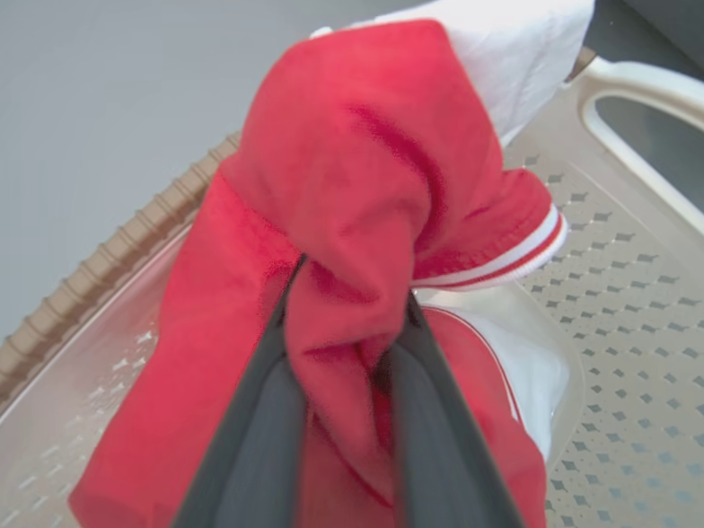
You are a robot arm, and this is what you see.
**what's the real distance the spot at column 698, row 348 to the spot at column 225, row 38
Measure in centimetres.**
33.8

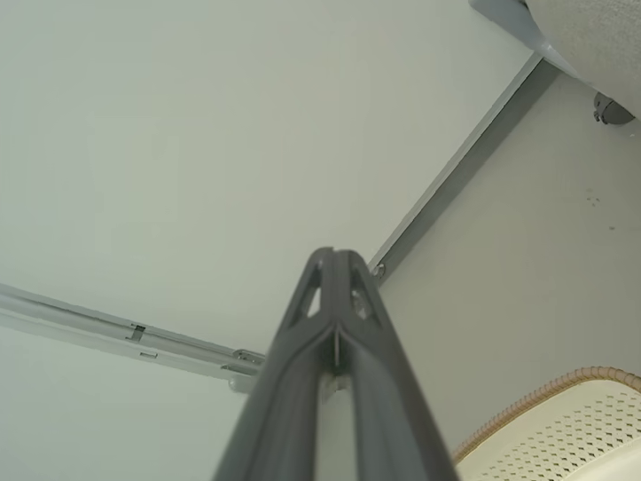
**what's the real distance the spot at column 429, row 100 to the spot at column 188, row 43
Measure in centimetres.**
41.8

